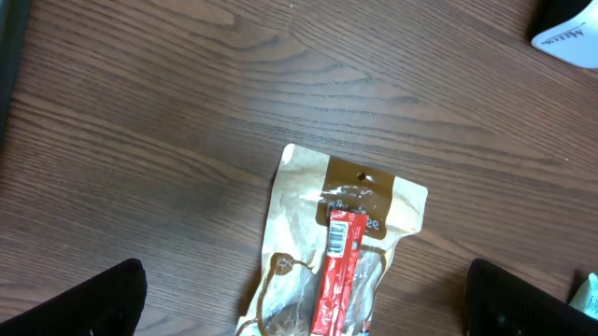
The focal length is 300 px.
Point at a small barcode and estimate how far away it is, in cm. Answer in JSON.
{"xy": [337, 236], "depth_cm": 26.4}
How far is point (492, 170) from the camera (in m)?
0.321
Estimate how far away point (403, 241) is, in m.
0.318
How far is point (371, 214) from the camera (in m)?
0.281
